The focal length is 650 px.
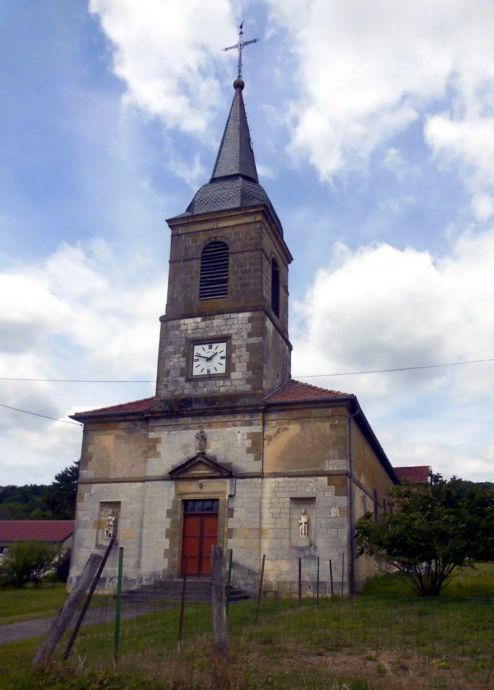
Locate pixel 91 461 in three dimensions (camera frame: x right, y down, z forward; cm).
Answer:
(-519, 391, 2180)

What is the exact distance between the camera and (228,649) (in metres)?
8.48

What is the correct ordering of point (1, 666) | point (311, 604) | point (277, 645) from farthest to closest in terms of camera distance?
point (311, 604), point (277, 645), point (1, 666)

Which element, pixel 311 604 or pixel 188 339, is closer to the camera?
pixel 311 604

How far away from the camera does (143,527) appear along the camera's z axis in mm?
20266

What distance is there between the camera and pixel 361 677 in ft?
28.1

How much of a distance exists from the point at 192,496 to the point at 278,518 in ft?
9.30

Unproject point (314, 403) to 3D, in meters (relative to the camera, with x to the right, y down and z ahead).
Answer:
(2.06, 1.77, 19.81)

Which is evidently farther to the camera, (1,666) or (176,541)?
(176,541)

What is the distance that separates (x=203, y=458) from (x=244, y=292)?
5.84 m

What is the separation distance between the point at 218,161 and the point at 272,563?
630 inches

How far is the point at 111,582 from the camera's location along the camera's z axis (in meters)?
19.9

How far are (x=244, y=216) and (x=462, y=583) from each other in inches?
551

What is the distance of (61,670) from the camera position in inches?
325

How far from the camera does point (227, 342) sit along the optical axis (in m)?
21.8

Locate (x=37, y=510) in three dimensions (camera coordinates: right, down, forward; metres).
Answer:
(-17.80, 14.08, 55.44)

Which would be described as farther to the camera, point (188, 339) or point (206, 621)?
point (188, 339)

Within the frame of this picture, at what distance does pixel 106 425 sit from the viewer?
22.1 m

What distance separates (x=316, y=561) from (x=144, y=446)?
6.82m

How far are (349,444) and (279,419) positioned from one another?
2254 millimetres

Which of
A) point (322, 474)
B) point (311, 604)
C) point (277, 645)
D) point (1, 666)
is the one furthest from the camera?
point (322, 474)

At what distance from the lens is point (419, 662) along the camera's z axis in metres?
9.34

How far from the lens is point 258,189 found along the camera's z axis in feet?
82.7
